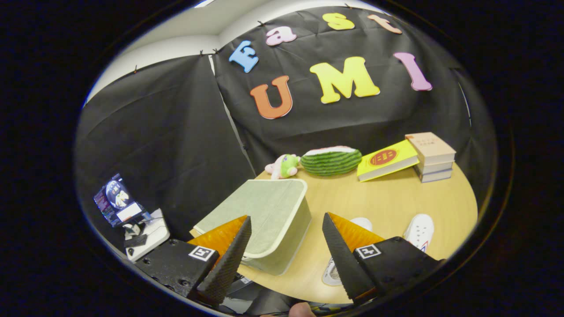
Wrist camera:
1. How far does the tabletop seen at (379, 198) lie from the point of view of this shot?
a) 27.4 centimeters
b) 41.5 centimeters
b)
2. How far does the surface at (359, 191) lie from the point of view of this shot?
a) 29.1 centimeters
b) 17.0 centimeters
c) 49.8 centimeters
c)
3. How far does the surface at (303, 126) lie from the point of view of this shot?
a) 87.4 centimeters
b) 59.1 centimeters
a)
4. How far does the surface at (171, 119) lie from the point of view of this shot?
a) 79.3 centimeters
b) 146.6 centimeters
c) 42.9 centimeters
a)
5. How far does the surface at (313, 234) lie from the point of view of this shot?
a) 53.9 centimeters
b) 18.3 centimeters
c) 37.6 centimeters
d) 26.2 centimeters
c)
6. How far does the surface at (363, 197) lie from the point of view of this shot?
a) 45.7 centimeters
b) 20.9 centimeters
a)
